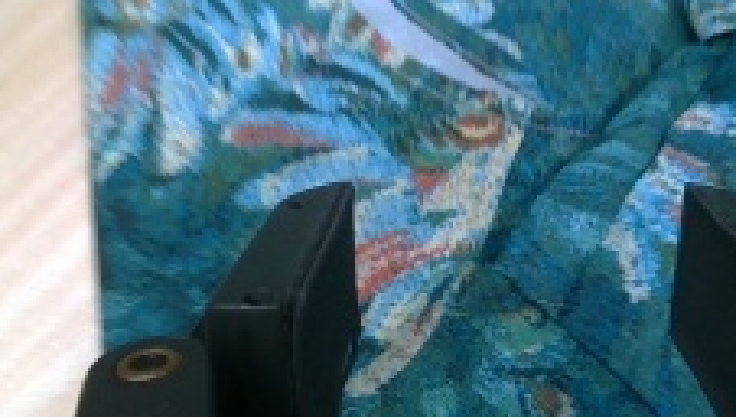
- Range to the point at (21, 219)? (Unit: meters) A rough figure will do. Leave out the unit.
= 0.17
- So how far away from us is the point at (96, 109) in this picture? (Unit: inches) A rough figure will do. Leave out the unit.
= 7
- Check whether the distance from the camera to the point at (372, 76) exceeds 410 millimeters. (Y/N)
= N
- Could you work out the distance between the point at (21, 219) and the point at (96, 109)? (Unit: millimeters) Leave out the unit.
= 30
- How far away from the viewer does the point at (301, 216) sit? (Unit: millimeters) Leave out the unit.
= 94
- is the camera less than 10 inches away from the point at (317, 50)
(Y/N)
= Y
